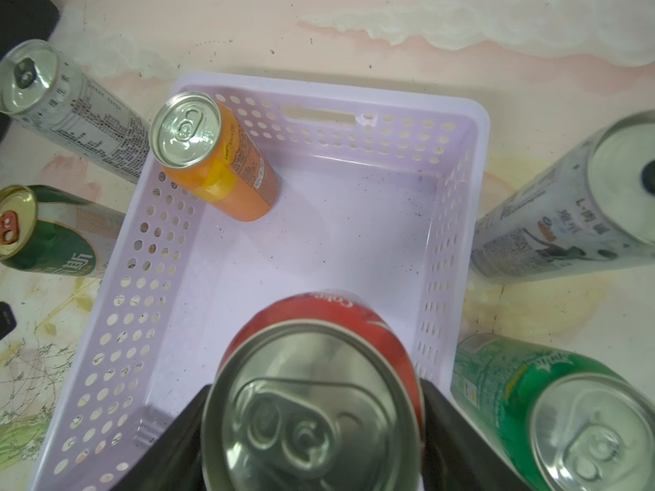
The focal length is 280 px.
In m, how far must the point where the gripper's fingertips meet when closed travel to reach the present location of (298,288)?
0.173

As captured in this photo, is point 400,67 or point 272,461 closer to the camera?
point 272,461

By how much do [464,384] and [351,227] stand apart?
0.486 feet

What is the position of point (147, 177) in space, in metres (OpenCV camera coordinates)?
(-0.150, -0.053, 0.221)

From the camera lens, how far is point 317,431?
68 millimetres

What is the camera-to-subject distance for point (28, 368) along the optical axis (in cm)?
29.4

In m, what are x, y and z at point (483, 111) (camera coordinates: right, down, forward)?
(0.105, -0.085, 0.190)

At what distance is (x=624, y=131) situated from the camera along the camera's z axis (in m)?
0.117

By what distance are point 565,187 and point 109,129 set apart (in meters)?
0.297

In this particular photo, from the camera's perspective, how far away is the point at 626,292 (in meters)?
0.233

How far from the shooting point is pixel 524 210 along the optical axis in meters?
0.155

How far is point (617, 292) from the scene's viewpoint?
0.234 metres

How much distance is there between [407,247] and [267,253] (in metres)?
0.137

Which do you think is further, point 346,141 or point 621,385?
point 346,141

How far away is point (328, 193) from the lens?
11.09 inches

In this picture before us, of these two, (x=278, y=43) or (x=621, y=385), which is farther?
(x=278, y=43)

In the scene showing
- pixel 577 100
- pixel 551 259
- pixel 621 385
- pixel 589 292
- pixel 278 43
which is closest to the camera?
pixel 621 385

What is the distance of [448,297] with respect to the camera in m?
0.179

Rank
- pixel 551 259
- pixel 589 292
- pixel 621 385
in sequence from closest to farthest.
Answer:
1. pixel 621 385
2. pixel 551 259
3. pixel 589 292

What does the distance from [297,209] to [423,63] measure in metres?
0.200

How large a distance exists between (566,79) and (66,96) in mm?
421

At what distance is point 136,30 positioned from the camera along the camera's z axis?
1.211ft

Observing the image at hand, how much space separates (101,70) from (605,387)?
1.888 feet

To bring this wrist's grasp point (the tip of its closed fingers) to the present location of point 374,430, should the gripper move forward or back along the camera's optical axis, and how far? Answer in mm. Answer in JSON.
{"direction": "back", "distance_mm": 28}

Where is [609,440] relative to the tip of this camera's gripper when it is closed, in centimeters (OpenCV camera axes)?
(12.4, 2.9, 2.9)

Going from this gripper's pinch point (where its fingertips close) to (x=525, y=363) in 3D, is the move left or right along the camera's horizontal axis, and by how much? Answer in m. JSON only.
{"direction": "right", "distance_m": 0.104}

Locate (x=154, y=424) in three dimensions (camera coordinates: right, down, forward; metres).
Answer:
(-0.169, 0.162, 0.262)
